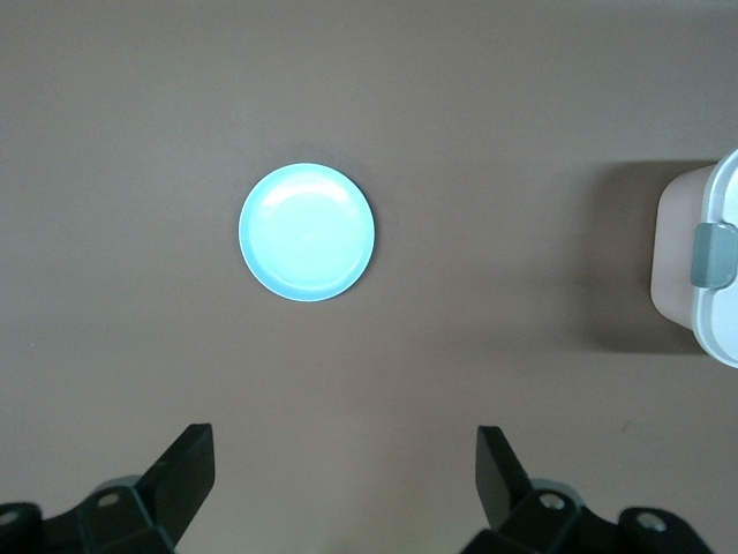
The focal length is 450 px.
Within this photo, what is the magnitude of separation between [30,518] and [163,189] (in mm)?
599

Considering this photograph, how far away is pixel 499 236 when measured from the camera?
0.604m

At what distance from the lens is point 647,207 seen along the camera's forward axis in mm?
585

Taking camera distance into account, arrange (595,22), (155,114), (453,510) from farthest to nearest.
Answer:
(453,510) → (155,114) → (595,22)

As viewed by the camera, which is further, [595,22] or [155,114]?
[155,114]

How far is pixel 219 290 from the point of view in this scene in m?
0.640

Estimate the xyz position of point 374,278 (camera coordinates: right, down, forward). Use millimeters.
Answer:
(2, -4, 623)

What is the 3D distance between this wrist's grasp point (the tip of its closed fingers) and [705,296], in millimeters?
454

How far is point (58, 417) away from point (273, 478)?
348mm

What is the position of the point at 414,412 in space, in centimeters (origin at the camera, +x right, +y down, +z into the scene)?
(6.1, 18.9, 64.7)

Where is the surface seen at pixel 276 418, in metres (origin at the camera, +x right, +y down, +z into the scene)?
(-0.143, 0.202, 0.662)

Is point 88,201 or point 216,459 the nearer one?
point 88,201

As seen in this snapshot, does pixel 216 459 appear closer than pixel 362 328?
No

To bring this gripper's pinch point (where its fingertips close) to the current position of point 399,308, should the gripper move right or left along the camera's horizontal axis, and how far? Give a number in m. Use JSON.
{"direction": "right", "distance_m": 0.048}

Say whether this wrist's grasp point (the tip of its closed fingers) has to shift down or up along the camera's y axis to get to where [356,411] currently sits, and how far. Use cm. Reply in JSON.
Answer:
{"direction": "down", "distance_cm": 12.7}

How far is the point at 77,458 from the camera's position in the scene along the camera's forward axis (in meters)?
0.694

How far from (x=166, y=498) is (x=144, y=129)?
2.040 feet

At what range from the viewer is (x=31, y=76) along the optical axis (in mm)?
614

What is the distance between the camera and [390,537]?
26.69 inches

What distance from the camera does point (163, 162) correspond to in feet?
2.032

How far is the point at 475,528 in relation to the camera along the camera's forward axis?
667mm

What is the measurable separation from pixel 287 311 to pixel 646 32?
59.0 centimetres

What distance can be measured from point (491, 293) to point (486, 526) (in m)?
0.354

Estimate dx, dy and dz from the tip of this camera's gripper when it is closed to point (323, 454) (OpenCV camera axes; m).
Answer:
(-0.063, 0.195, 0.501)

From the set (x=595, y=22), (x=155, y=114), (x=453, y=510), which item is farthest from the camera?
(x=453, y=510)

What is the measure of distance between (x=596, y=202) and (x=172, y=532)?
1.996ft

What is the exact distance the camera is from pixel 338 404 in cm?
65.3
